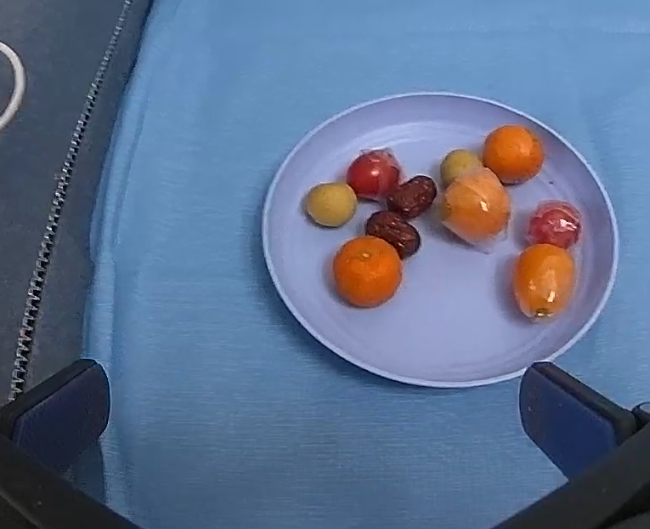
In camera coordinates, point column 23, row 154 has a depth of 310 millimeters.
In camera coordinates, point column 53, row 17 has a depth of 349 millimeters.
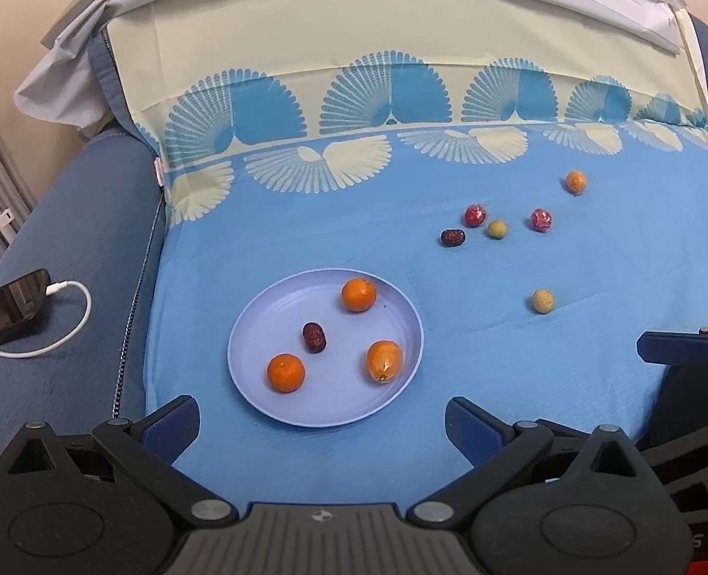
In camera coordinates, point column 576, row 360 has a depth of 355 millimeters.
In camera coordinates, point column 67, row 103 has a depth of 509 millimeters.
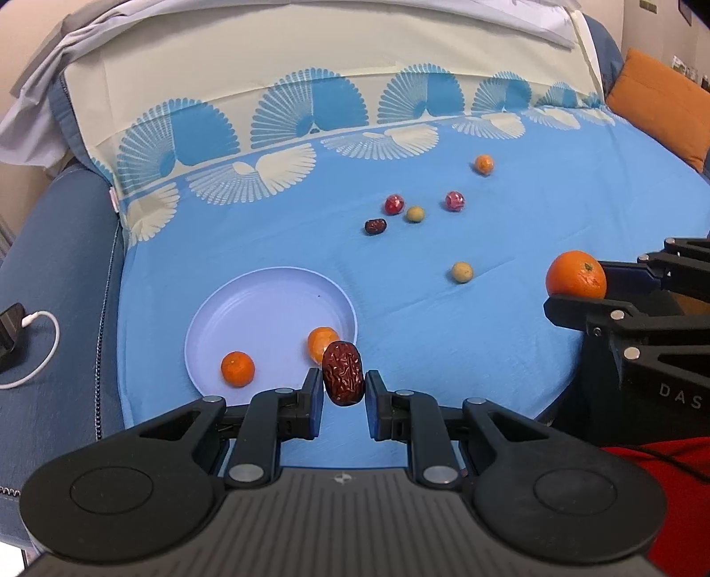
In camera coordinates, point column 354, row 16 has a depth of 548 millimeters.
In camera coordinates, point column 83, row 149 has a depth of 459 millimeters.
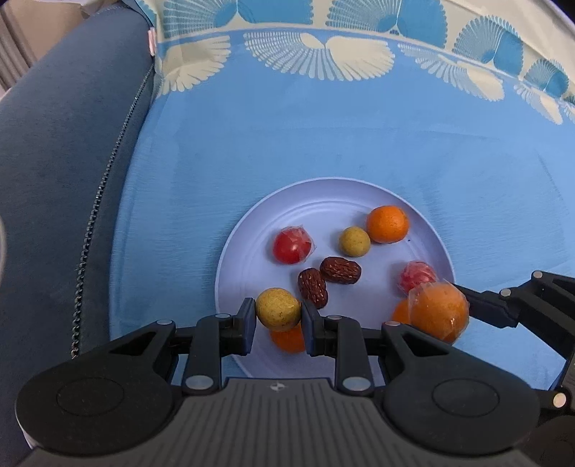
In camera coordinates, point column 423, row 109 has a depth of 320 millimeters.
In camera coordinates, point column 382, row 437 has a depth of 40 millimeters.
